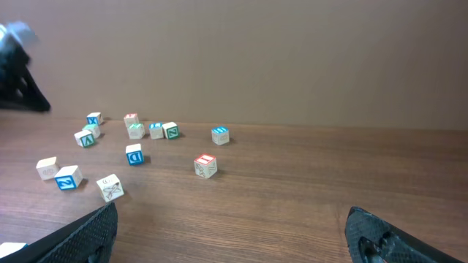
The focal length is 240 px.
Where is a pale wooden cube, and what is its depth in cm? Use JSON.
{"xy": [47, 167], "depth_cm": 44.5}
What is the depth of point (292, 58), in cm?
54.1
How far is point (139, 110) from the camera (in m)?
0.694
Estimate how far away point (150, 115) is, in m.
0.692
